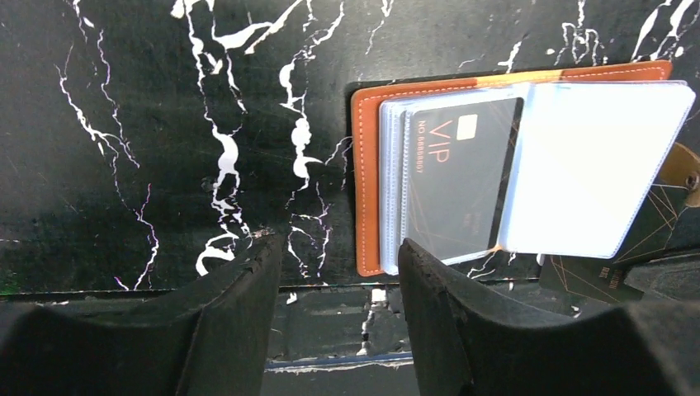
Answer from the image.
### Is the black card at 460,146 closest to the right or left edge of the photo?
right

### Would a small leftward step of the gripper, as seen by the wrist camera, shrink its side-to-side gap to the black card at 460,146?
no

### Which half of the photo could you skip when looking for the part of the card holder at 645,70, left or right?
left

